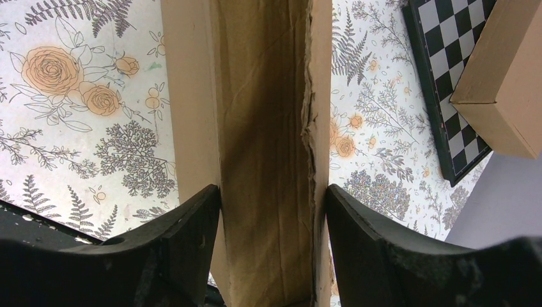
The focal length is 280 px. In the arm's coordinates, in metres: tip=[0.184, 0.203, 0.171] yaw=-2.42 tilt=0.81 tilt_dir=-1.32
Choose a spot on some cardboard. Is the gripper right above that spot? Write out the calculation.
Cardboard: at (497, 94)
Where the gripper would land: (272, 190)
Error right in the picture ≈ 0.389 m
Error up in the picture ≈ 0.060 m
Picture right, in the arm's axes = (cos(yaw), sin(yaw)) = (cos(-2.42), sin(-2.42)) = (-0.751, -0.661)
Picture up, in the arm's axes = (-sin(yaw), cos(yaw)) = (0.661, -0.751)
Move = error right · picture right + error up · picture up = 0.389 · (-0.751, -0.661) + 0.060 · (0.661, -0.751) = (-0.252, -0.302) m
Goal = tip + move = (0.184, 0.203) + (-0.252, -0.302) = (-0.068, -0.099) m
Distance to move = √((-0.252)² + (-0.302)²) = 0.393 m
Lined up (within 0.02 m)? 0.393 ≥ 0.02, so no
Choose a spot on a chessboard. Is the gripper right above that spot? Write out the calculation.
Chessboard: at (445, 22)
Where the gripper would land: (272, 190)
Error right in the picture ≈ 0.351 m
Error up in the picture ≈ 0.166 m
Picture right, in the arm's axes = (cos(yaw), sin(yaw)) = (cos(-2.42), sin(-2.42)) = (-0.751, -0.661)
Picture up, in the arm's axes = (-sin(yaw), cos(yaw)) = (0.661, -0.751)
Move = error right · picture right + error up · picture up = 0.351 · (-0.751, -0.661) + 0.166 · (0.661, -0.751) = (-0.154, -0.357) m
Goal = tip + move = (0.184, 0.203) + (-0.154, -0.357) = (0.030, -0.154) m
Distance to move = √((-0.154)² + (-0.357)²) = 0.389 m
Lined up (within 0.02 m)? 0.389 ≥ 0.02, so no
